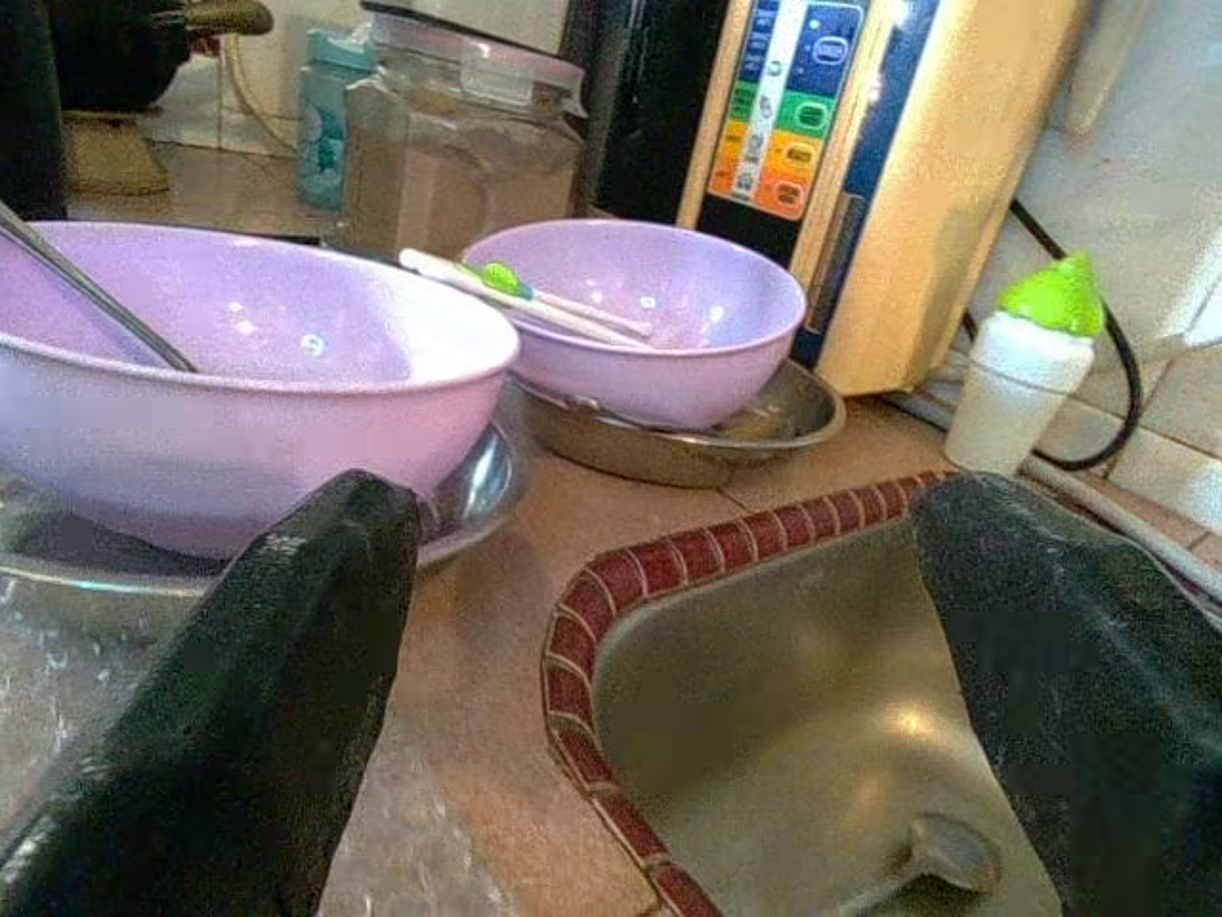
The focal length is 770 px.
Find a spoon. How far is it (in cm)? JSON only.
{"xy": [948, 851], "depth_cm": 37.2}
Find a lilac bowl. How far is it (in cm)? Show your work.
Position in the image: (722, 310)
Endpoints: (464, 259), (780, 364)
Size in the image = √((780 - 464)² + (364 - 259)²) = 333 px
Real size ≈ 14.0 cm
Distance from the camera = focal length · real size / size in the image = 770 · 14.0 / 333 = 32.4 cm
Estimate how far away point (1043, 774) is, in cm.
7.6
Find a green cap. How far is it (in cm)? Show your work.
Position in the image: (1058, 297)
Endpoints: (1015, 315), (1097, 291)
Size in the image = √((1097 - 1015)² + (315 - 291)²) = 85 px
Real size ≈ 3.9 cm
Distance from the camera = focal length · real size / size in the image = 770 · 3.9 / 85 = 35.3 cm
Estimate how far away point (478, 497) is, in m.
0.21
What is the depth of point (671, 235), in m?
0.38
